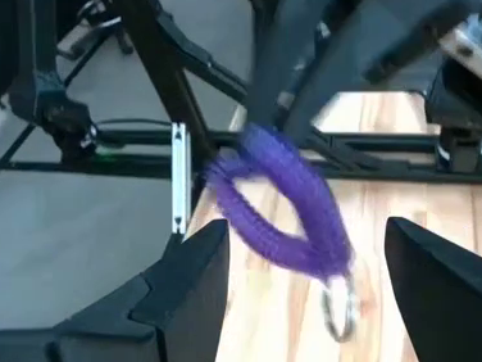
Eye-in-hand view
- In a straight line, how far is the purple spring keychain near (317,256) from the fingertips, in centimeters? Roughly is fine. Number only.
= 1
